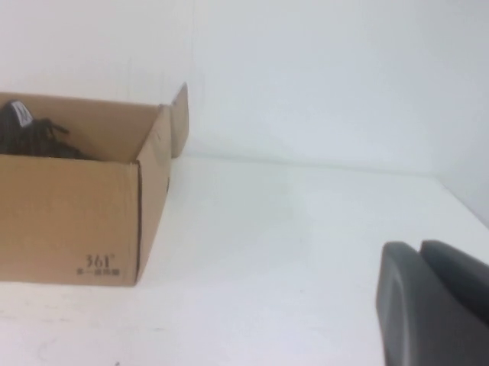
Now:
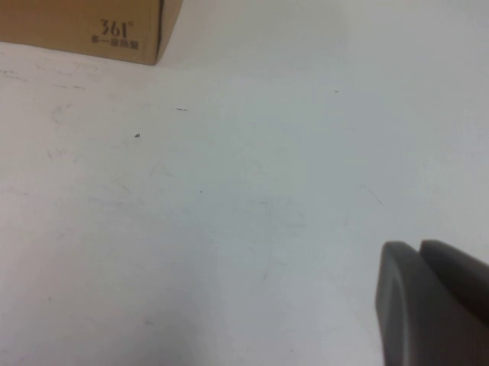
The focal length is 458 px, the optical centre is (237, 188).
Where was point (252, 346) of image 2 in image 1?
out of view
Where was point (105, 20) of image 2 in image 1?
[90, 256]
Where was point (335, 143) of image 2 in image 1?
[304, 347]
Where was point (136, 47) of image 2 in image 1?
[117, 274]
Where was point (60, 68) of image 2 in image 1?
[48, 301]
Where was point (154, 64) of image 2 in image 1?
[134, 285]
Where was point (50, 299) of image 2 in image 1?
out of view
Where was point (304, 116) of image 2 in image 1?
[273, 320]
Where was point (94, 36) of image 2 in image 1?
[79, 269]
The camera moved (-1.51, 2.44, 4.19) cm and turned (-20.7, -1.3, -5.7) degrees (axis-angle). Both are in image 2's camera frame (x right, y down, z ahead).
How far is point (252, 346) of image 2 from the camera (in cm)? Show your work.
In image 1: out of view, so can't triangulate
Estimated depth: about 18.6 cm
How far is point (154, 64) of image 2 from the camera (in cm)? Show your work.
In image 1: (134, 285)
Lens distortion: small
Corrected for the turn = (134, 285) rotated by (20.7, 1.3, 5.7) degrees = (145, 108)
Disparity in y = 108 - 64 = 44 px
Pixels from centre = 108 - 188 = -80 px
Depth = (focal length * move down - pixels from centre * move ahead) / disparity = (458 * 2.44 - (-80) * 4.19) / 44 = (1117.52 - (-335.2)) / 44 = 1452.72 / 44 = 33.0 cm
